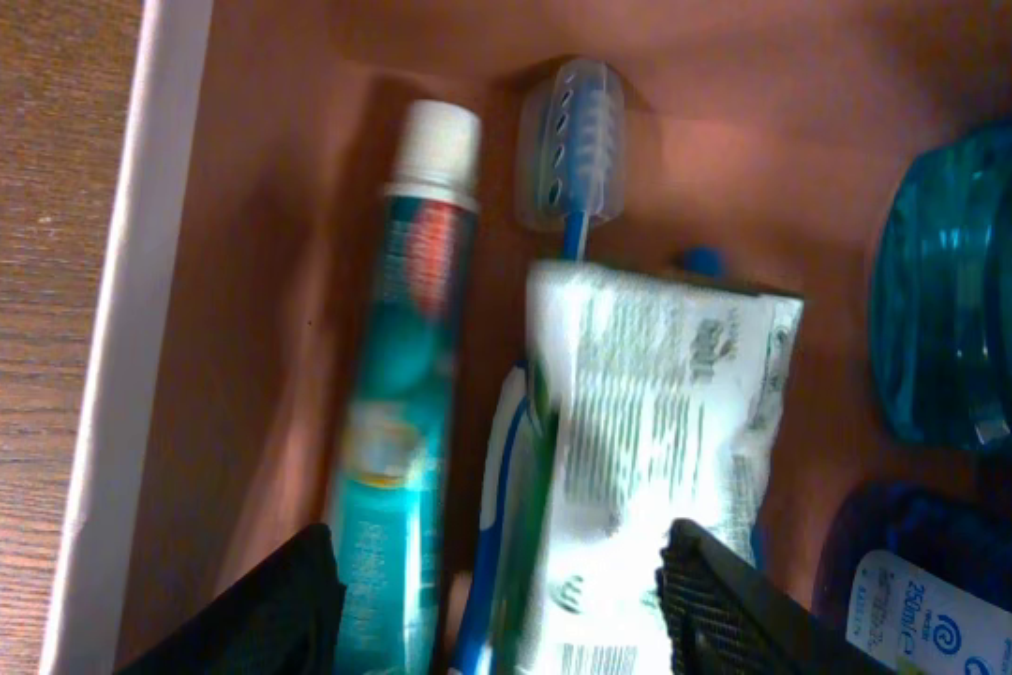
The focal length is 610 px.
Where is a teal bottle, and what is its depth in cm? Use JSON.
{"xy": [988, 263], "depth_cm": 13.2}
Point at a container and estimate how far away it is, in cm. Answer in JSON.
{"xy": [793, 94], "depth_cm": 14.5}
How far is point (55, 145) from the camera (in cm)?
14.2
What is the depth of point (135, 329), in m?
0.062
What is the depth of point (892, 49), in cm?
12.1
